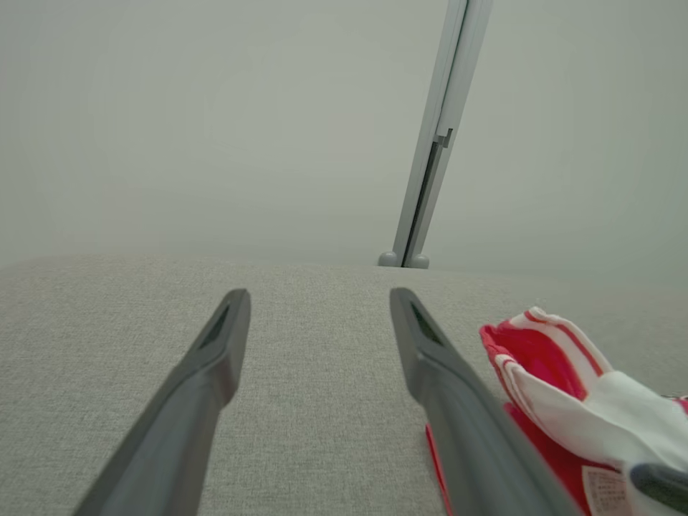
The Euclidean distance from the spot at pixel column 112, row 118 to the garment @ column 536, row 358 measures 737mm.
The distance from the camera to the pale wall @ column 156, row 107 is 613mm.
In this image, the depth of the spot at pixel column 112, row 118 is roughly 611mm.
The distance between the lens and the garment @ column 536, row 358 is 213mm.
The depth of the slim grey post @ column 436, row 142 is 708mm.
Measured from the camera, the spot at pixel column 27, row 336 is 255mm away.
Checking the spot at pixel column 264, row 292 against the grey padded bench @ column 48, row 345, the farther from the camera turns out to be the spot at pixel column 264, row 292.
